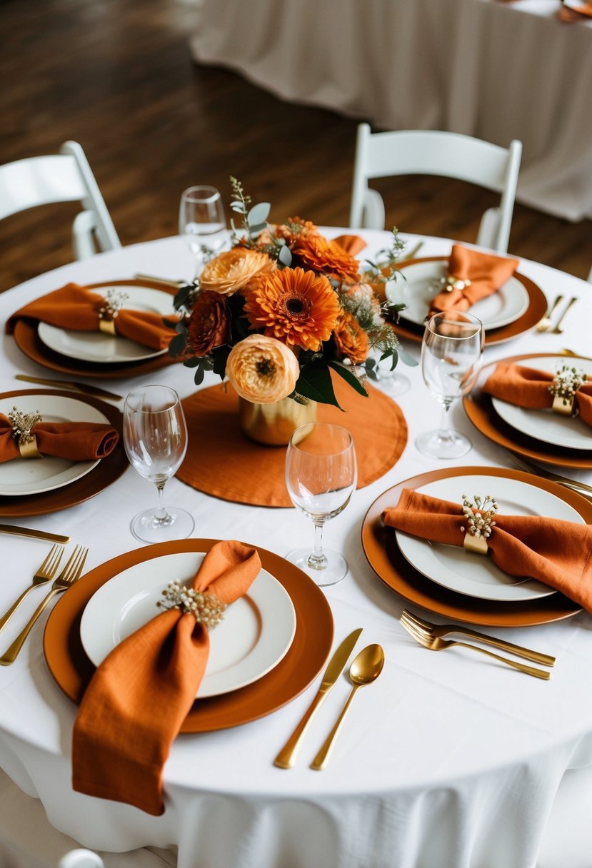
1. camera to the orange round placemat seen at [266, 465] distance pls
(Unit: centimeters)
It's roughly 192.9 centimeters from the lens.
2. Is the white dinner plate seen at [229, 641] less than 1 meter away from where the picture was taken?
no
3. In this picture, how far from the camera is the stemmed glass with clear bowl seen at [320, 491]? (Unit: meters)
Maybe 1.633 meters.
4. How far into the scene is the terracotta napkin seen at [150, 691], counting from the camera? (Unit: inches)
That's 58.9 inches.
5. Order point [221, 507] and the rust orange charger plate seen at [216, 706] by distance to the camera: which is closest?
the rust orange charger plate seen at [216, 706]
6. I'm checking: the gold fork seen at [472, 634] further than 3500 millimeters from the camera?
no
